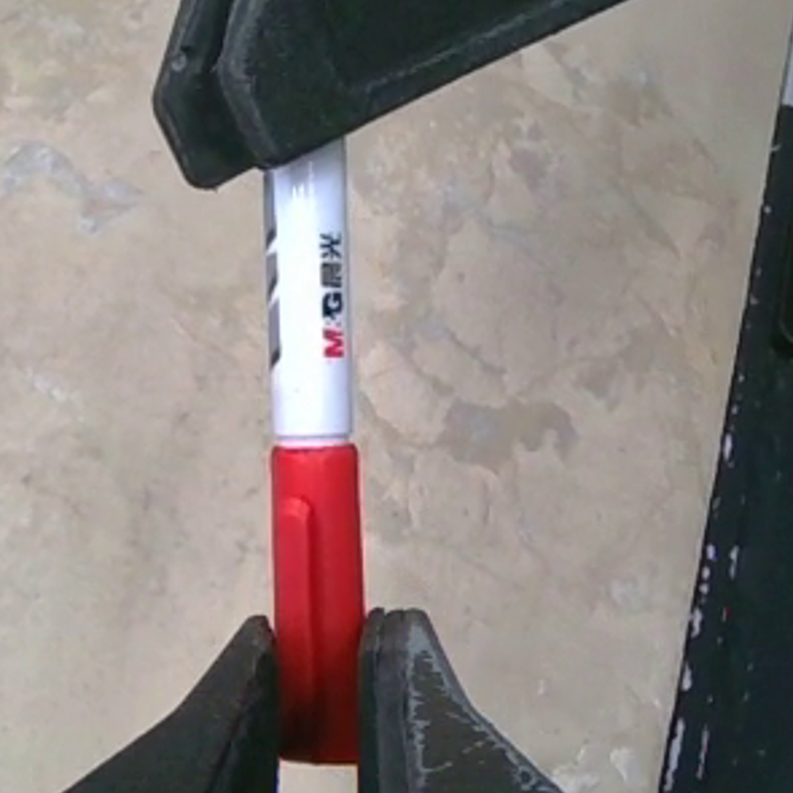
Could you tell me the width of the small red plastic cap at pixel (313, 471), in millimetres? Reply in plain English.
A grasp on the small red plastic cap at pixel (313, 471) requires a jaw opening of about 11 mm.
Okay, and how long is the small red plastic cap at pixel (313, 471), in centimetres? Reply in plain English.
At its longest, the small red plastic cap at pixel (313, 471) measures roughly 3.5 cm.
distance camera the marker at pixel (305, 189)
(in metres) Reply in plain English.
The marker at pixel (305, 189) has a depth from the camera of 0.135 m.
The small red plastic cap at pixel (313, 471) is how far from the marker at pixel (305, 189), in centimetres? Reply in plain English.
Between the marker at pixel (305, 189) and the small red plastic cap at pixel (313, 471), the distance is 3.3 cm.
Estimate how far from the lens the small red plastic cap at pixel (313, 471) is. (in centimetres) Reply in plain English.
The small red plastic cap at pixel (313, 471) has a depth from the camera of 13.6 cm.
